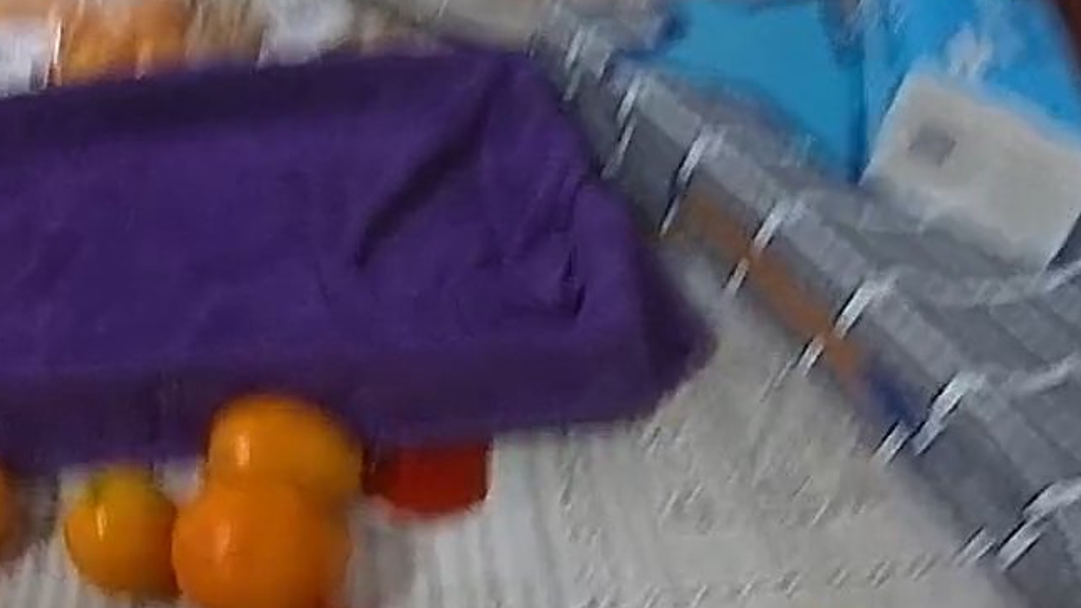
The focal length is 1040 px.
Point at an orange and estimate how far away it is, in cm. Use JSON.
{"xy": [257, 553], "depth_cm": 23.8}
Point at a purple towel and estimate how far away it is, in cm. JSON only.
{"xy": [71, 273], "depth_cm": 37.1}
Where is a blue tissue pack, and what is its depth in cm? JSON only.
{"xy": [982, 106], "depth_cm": 32.0}
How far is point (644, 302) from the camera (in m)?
0.31
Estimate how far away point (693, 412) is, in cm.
31.4
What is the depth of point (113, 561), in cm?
25.0
